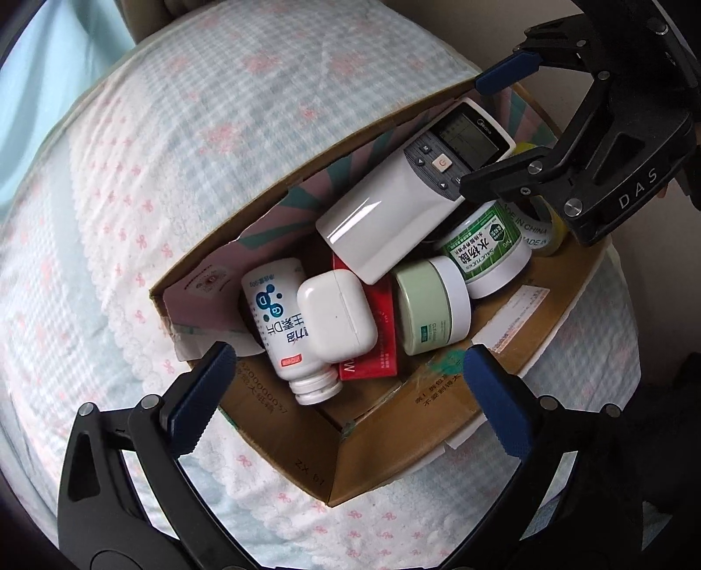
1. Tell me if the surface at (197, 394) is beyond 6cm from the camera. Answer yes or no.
yes
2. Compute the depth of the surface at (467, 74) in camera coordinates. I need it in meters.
I'd say 0.266m.
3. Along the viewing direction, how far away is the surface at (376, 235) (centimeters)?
Close to 17.1cm.
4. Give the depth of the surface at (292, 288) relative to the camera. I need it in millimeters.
181mm.
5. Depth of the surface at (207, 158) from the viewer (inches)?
Its depth is about 9.3in.
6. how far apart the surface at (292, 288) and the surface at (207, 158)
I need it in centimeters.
My estimate is 17.7cm.
